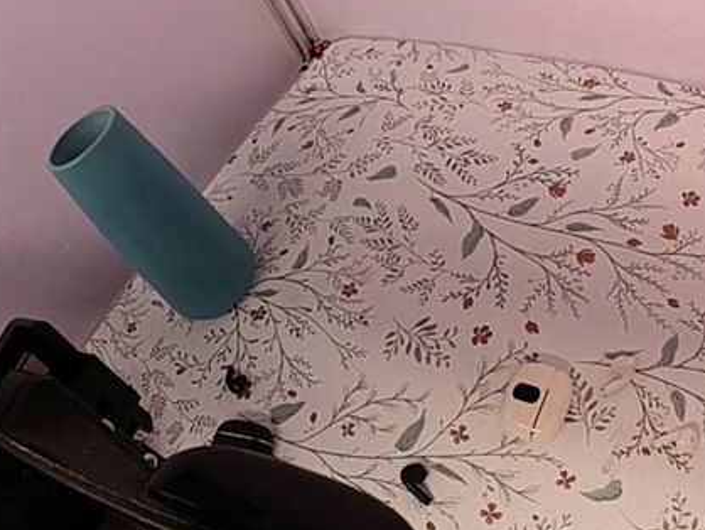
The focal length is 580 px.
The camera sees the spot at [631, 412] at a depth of 35.0 cm.
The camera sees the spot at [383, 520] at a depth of 8.8 cm.
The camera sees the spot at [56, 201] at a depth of 59.3 cm.
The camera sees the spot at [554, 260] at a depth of 43.9 cm.
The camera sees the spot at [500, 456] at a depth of 37.0 cm.
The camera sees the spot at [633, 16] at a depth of 46.7 cm.
